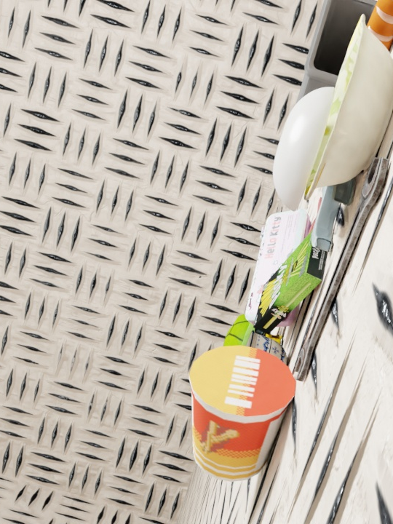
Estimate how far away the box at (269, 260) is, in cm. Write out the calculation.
Edge pixels: (306, 210), (244, 316)
True span ~ 19.1 cm
Apparent span = sqrt((306 - 244)**2 + (316 - 210)**2) = 123 px
Focal length ~ 670 px
Depth = focal length * true span / apparent span = 670 * 19.1 / 123 = 104.0 cm
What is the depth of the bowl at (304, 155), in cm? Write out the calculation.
Edge pixels: (322, 87), (284, 208)
True span ~ 14.8 cm
Apparent span = sqrt((322 - 284)**2 + (208 - 87)**2) = 127 px
Depth = focal length * true span / apparent span = 670 * 14.8 / 127 = 78.1 cm
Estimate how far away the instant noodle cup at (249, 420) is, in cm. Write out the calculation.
Edge pixels: (240, 345), (240, 480)
True span ~ 16.3 cm
Apparent span = 480 - 345 = 135 px
Depth = focal length * true span / apparent span = 670 * 16.3 / 135 = 80.9 cm
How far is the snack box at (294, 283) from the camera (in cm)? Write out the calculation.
Edge pixels: (324, 250), (254, 328)
True span ~ 14.3 cm
Apparent span = sqrt((324 - 254)**2 + (328 - 250)**2) = 105 px
Depth = focal length * true span / apparent span = 670 * 14.3 / 105 = 91.2 cm
